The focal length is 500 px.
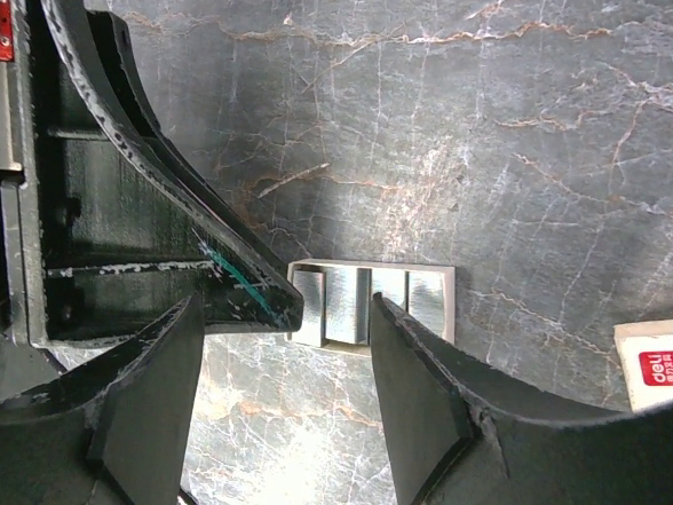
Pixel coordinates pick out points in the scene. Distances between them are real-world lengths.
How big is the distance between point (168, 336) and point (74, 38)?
0.262 feet

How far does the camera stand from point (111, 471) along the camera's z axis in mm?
71

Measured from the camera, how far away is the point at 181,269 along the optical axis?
15.1 centimetres

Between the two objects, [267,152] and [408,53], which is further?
[267,152]

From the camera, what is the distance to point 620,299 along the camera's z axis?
5.62 inches

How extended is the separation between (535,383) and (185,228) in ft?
0.380

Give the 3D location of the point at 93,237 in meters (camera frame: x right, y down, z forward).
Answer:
(-0.073, -0.004, 0.143)

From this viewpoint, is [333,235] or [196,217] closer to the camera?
[196,217]

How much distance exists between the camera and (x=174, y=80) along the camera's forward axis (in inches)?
8.31

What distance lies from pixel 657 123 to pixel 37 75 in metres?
0.161

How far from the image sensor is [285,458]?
0.661 feet

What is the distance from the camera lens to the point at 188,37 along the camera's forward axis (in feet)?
0.673

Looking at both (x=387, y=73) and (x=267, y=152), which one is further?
(x=267, y=152)

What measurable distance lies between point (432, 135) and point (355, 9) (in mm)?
52

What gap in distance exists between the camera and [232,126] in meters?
0.198

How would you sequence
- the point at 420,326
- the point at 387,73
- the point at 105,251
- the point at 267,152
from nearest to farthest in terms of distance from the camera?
the point at 420,326 < the point at 105,251 < the point at 387,73 < the point at 267,152

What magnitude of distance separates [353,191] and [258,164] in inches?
1.69

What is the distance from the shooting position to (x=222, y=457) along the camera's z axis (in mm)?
218

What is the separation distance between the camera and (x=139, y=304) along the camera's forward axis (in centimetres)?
15.1

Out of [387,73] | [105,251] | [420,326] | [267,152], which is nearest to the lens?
[420,326]

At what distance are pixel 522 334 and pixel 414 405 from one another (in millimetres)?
71

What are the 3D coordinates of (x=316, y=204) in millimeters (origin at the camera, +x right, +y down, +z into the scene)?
(-8, -18, 184)

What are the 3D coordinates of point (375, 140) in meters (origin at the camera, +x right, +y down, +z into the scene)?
(0.013, -0.038, 0.171)
